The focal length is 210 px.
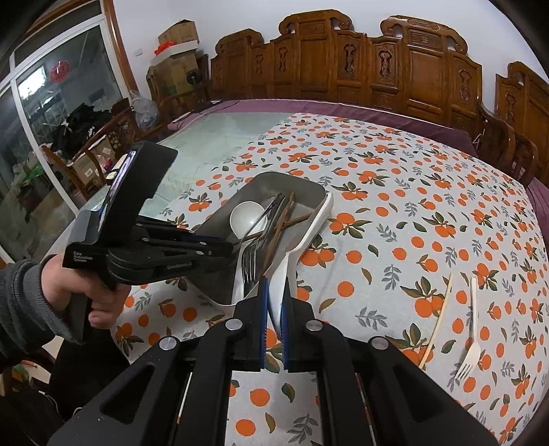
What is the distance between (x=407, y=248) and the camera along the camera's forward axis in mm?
254

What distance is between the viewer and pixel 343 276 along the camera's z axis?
0.818 ft

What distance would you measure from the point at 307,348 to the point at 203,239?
184 mm

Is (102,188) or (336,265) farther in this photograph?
(102,188)

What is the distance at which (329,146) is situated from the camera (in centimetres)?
47.0

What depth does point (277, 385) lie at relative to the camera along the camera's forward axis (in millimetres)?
176

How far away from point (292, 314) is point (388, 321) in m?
0.18

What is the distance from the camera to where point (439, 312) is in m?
0.18

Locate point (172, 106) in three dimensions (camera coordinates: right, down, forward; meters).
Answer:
(-0.875, -1.093, 1.453)

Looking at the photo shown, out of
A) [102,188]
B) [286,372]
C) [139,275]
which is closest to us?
[139,275]

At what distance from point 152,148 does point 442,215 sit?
0.41 m

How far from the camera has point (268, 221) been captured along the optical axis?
0.31 m

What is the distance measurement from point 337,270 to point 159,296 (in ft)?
0.84

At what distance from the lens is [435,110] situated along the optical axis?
74.2 centimetres

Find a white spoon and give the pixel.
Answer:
(309,233)

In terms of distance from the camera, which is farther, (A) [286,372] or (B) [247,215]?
(B) [247,215]

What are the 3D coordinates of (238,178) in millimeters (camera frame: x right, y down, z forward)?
(-74, -111, 433)

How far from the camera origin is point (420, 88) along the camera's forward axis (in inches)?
28.86
